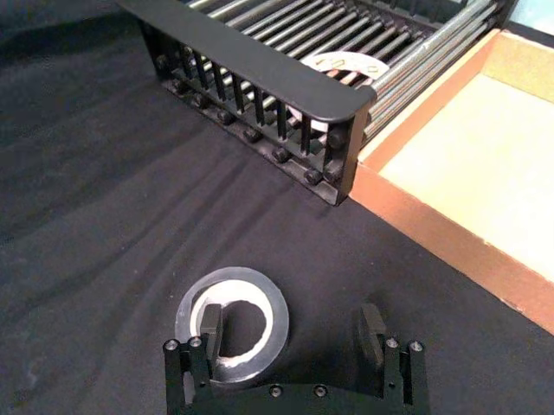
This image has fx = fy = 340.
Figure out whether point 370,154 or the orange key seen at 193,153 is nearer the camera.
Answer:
Not found
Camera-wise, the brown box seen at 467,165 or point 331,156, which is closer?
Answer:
Point 331,156
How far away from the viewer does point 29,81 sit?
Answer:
~34.5 centimeters
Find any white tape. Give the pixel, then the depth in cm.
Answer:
346,65, 30.2 centimeters
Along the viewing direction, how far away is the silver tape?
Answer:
~19.6 centimeters
